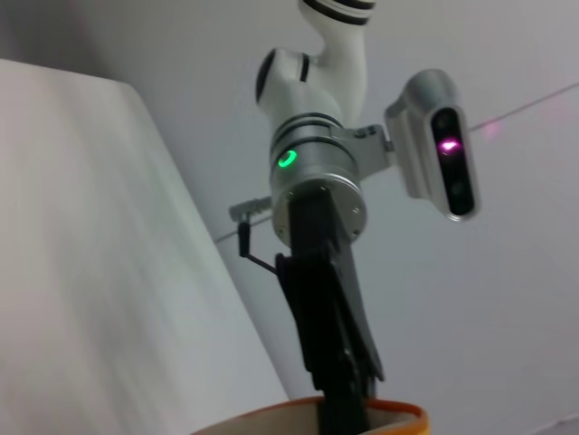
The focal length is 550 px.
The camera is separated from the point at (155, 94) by 68.7 centimeters.
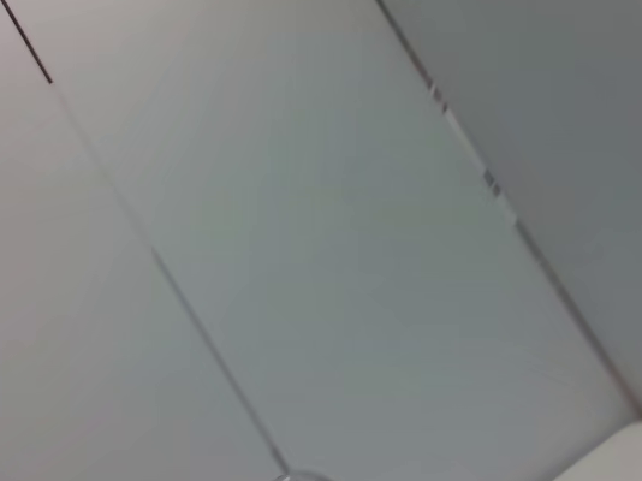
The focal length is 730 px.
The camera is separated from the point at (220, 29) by 84.0 centimeters.
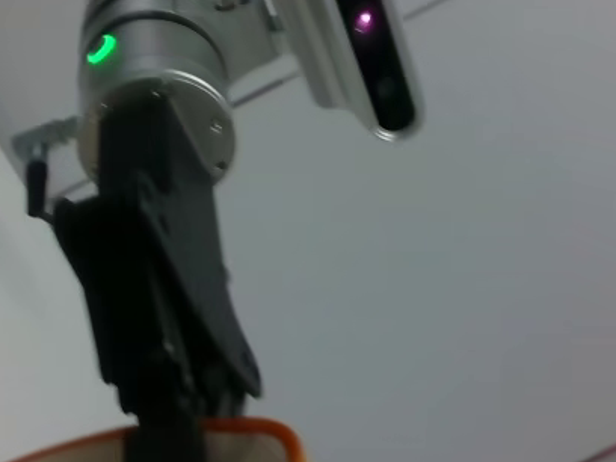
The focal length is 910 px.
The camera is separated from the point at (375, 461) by 75.7 centimeters.
